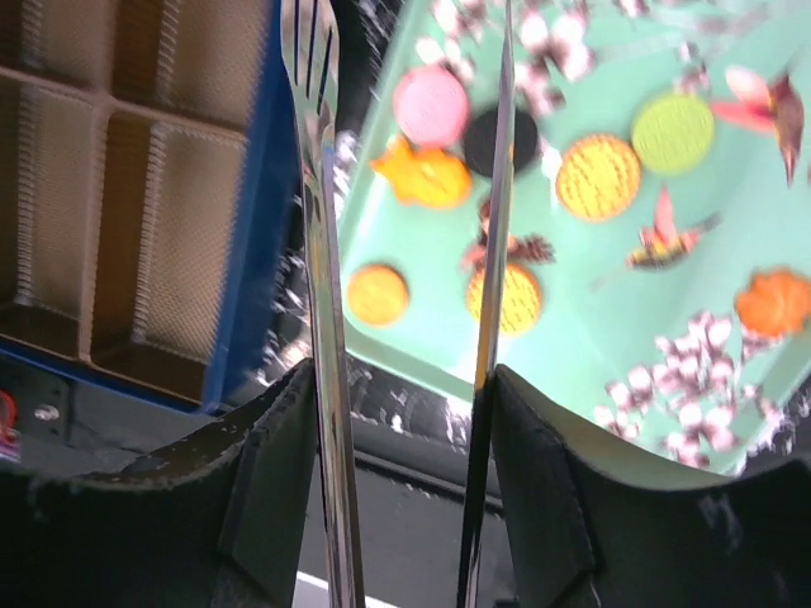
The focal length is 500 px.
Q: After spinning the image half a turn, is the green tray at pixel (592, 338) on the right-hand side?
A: no
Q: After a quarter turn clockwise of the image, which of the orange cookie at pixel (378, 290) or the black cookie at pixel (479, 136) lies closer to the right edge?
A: the black cookie
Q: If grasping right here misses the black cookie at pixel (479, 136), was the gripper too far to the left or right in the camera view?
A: left
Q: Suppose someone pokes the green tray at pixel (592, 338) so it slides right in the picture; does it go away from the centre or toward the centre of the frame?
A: away from the centre
